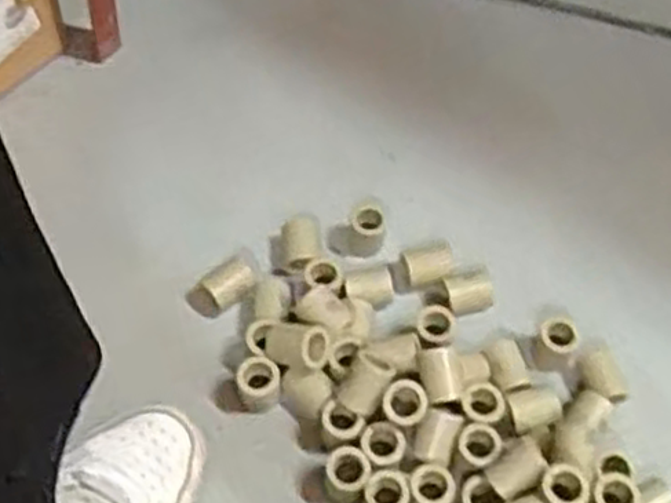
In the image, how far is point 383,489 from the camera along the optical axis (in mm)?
615

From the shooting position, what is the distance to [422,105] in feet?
2.59

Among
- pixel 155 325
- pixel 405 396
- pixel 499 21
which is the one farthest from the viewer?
pixel 499 21

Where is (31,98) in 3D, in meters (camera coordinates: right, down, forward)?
(-0.250, -0.126, 0.773)

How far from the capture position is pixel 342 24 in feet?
2.72

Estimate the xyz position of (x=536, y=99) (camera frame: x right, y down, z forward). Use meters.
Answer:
(0.173, -0.131, 0.800)

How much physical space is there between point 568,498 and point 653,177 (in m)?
0.31

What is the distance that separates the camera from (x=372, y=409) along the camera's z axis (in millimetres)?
614

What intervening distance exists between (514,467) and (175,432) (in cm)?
21.4

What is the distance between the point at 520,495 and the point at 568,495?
2.9cm

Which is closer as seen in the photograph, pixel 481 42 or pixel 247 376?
pixel 247 376

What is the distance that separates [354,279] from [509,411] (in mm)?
147

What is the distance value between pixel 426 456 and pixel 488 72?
13.89 inches

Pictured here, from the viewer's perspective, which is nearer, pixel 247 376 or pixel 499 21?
pixel 247 376

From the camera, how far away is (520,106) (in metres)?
0.80

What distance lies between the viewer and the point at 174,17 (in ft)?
2.74

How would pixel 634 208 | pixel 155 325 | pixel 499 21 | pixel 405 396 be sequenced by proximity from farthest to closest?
pixel 499 21, pixel 634 208, pixel 155 325, pixel 405 396

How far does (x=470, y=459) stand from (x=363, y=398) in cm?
8.1

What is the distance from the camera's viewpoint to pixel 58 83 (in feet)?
2.59

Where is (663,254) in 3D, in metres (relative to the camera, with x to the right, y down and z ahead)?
(0.260, 0.002, 0.741)

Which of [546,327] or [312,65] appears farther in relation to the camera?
[312,65]

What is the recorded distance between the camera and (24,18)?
2.466ft

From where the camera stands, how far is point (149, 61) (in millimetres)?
817
